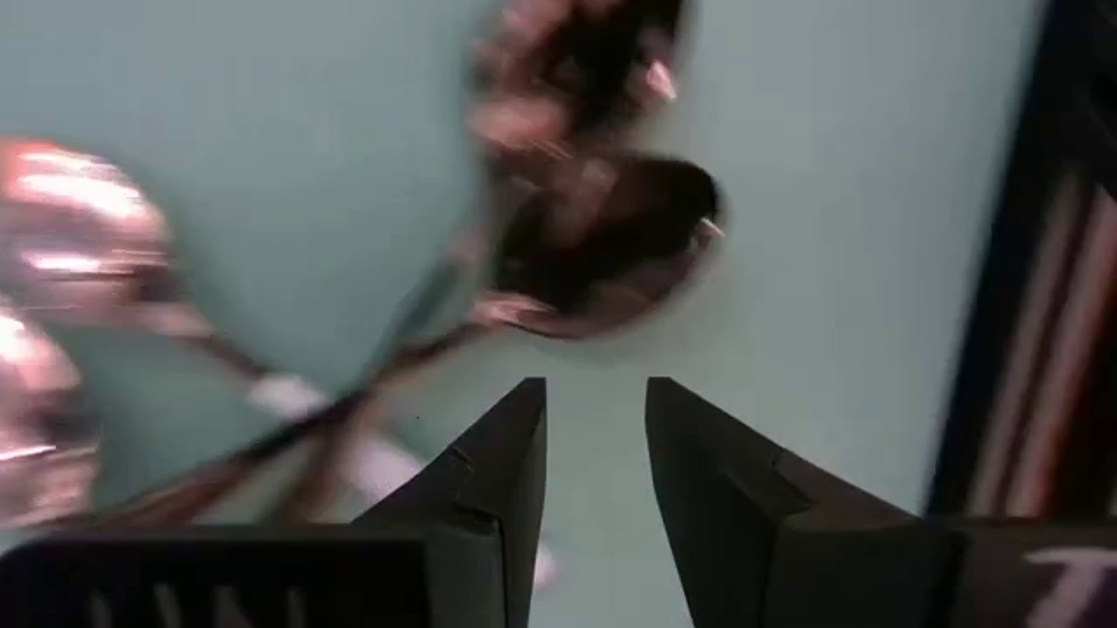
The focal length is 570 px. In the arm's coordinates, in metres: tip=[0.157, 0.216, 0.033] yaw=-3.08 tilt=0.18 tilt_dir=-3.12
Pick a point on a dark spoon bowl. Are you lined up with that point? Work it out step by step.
Dark spoon bowl: at (601, 245)
Spot straight below the gripper: (561, 315)
Error right in the picture ≈ 0.011 m
Error up in the picture ≈ 0.018 m
Picture right, in the arm's axes = (cos(yaw), sin(yaw)) = (cos(-3.08), sin(-3.08)) = (-0.998, -0.062)
Picture up, in the arm's axes = (-sin(yaw), cos(yaw)) = (0.062, -0.998)
Move = error right × picture right + error up × picture up = 0.011 × (-0.998, -0.062) + 0.018 × (0.062, -0.998) = (-0.010, -0.019) m
Goal = tip + move = (0.157, 0.216) + (-0.010, -0.019) = (0.147, 0.197) m
Length of the move = √((-0.010)² + (-0.019)²) = 0.021 m
Lined up (within 0.02 m)? 0.021 ≥ 0.02, so no
